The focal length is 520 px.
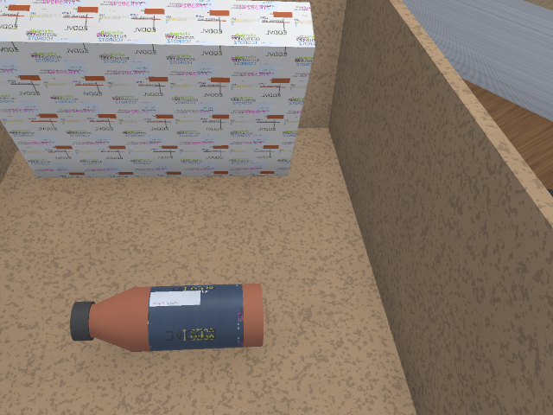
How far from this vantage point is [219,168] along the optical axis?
0.580m

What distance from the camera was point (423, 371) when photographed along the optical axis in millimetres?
375

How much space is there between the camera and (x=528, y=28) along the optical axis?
722 millimetres

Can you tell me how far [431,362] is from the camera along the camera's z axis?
36.1 cm

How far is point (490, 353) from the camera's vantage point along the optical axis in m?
0.282

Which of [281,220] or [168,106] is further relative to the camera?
[281,220]

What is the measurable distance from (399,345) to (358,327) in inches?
1.53

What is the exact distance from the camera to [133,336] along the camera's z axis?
38.7 cm

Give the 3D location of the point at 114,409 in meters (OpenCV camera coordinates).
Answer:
(-0.118, 0.146, 0.379)

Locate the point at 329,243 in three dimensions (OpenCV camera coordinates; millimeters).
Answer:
(53, 36, 524)

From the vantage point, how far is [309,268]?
1.628ft

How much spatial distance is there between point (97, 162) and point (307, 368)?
1.017ft

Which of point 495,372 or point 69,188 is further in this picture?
point 69,188

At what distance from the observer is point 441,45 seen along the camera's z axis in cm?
84.1

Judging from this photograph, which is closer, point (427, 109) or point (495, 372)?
point (495, 372)

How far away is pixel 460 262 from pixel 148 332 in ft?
0.742

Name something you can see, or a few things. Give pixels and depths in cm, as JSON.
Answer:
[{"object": "box", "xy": [155, 86], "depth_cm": 45.1}, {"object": "bottle", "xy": [174, 317], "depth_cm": 38.9}]

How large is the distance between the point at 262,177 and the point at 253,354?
9.25 inches
